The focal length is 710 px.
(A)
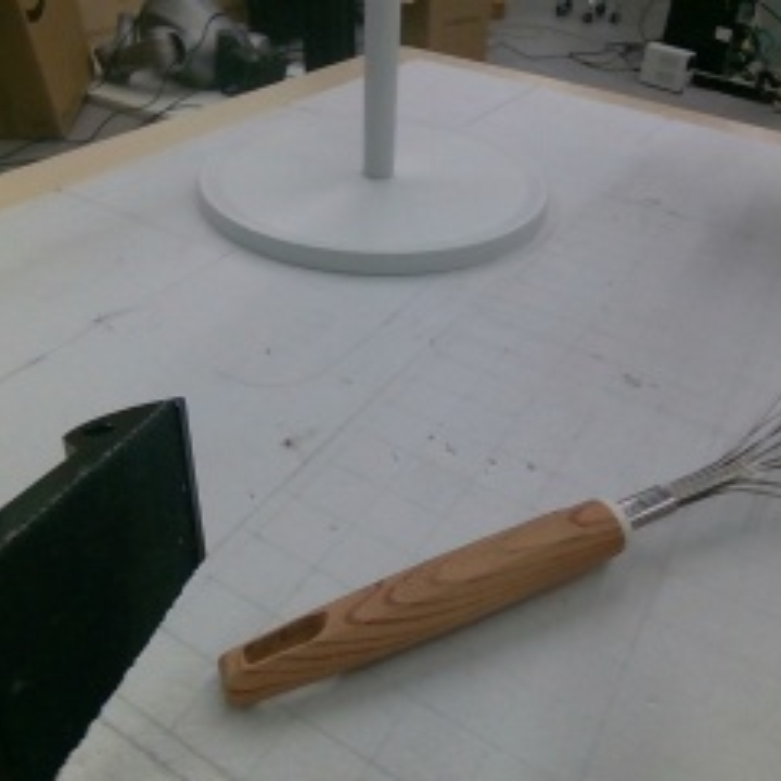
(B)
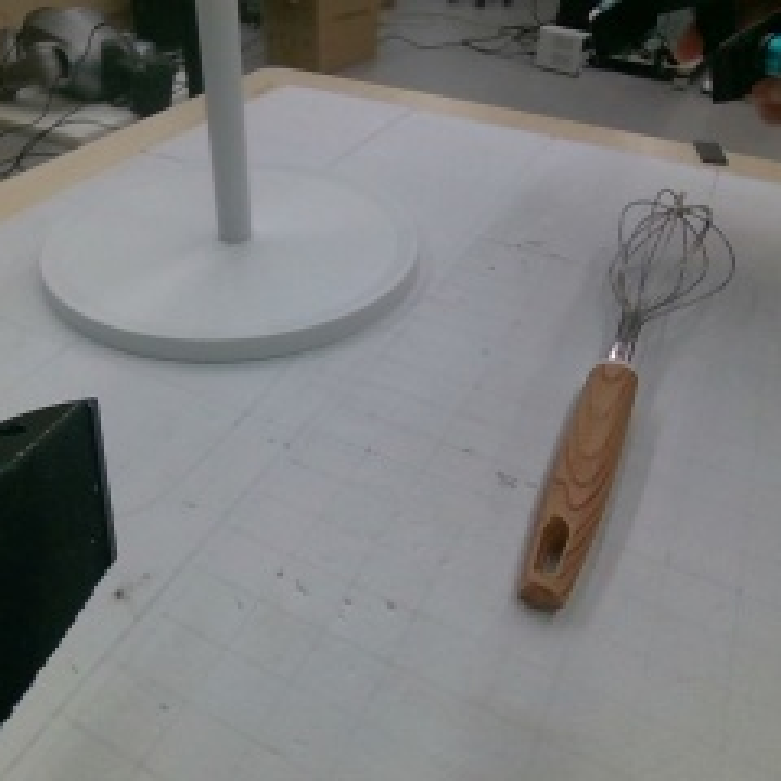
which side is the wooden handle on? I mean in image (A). right
